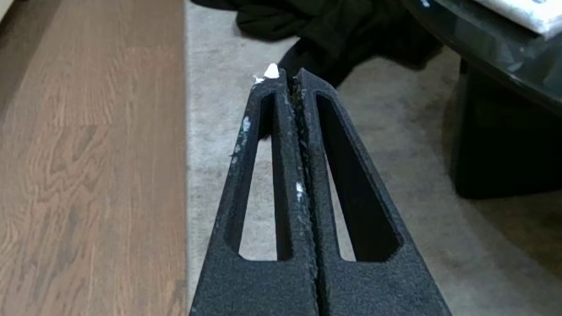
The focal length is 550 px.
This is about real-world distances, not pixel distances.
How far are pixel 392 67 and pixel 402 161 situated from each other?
12.35 inches

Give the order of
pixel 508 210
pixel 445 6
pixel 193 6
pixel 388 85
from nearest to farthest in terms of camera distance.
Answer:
pixel 445 6 → pixel 508 210 → pixel 388 85 → pixel 193 6

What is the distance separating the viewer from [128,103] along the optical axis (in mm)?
1176

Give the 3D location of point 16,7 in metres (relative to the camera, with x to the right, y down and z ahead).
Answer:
(-0.736, -0.417, 1.463)

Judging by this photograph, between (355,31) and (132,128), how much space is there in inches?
22.02

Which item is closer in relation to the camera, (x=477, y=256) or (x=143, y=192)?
(x=477, y=256)

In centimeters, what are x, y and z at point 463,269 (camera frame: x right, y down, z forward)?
(28.1, 17.3, 89.7)

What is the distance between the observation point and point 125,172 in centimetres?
102.8

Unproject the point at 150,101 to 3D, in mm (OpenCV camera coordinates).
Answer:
(-286, -122, 1183)

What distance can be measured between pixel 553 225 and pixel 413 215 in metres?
0.229

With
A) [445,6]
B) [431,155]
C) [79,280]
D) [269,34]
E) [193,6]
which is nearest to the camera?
[445,6]

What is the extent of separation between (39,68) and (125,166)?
42.0 cm

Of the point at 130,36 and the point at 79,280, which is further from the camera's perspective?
the point at 130,36

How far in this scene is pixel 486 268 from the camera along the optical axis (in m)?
0.901

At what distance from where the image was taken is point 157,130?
3.656 feet

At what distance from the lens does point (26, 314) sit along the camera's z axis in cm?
81.4

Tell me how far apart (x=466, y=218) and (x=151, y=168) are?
1.864 ft

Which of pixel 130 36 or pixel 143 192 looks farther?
pixel 130 36

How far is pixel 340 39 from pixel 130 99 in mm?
487

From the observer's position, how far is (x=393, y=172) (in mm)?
1043

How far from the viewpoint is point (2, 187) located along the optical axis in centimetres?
98.5

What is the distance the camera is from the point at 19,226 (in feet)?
3.033

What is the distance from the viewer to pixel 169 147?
3.550 feet
